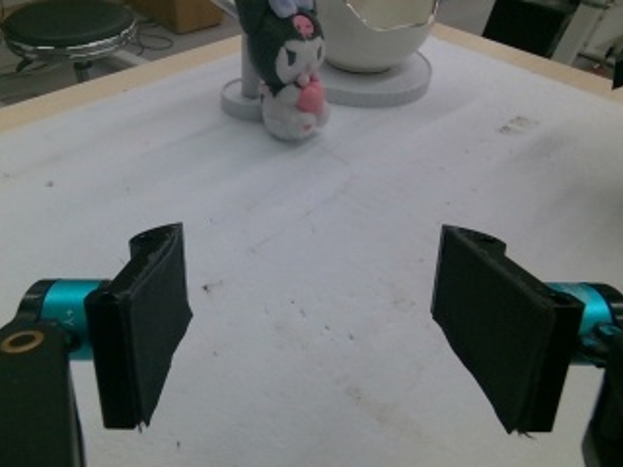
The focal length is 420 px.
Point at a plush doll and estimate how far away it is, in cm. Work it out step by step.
Position in the image: (281, 24)
Edges: (258, 72), (324, 56)
Size in the image = sqrt((324 - 258)**2 + (72 - 56)**2) = 68 px
Physical size ~ 5.4 cm
Depth = focal length * physical size / size in the image = 420 * 5.4 / 68 = 33.4 cm
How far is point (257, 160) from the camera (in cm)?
34.6
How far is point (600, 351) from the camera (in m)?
0.070
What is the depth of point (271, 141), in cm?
36.7
